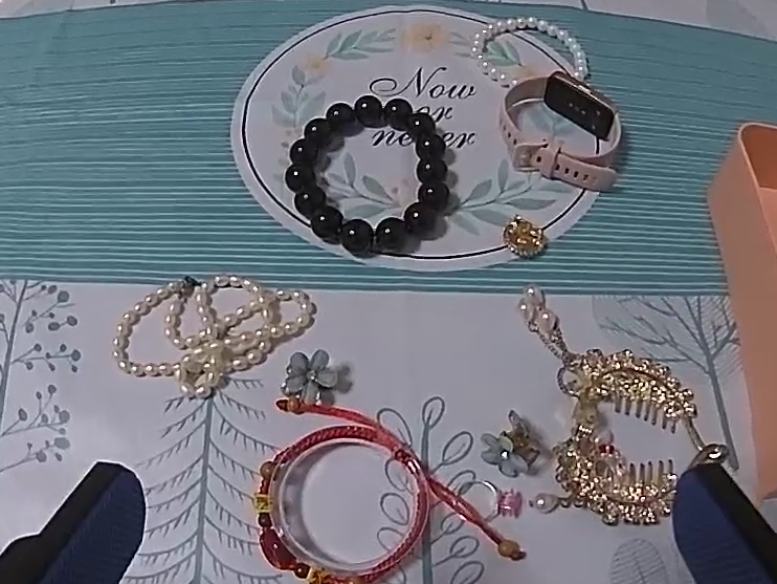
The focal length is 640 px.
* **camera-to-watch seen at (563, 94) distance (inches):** 13.1
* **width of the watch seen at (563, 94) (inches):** 2.6
